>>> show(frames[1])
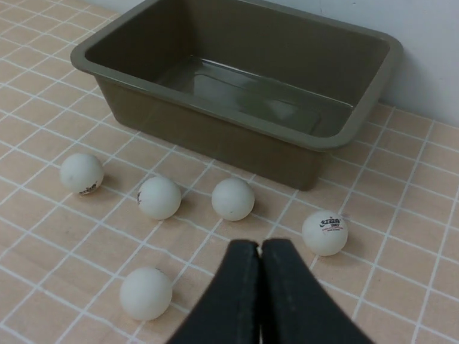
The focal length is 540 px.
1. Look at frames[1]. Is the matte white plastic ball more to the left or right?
Left.
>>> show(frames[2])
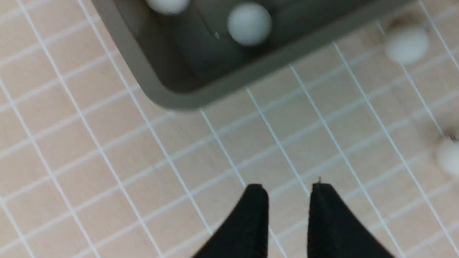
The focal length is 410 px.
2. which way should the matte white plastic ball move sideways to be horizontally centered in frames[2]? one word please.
Left.
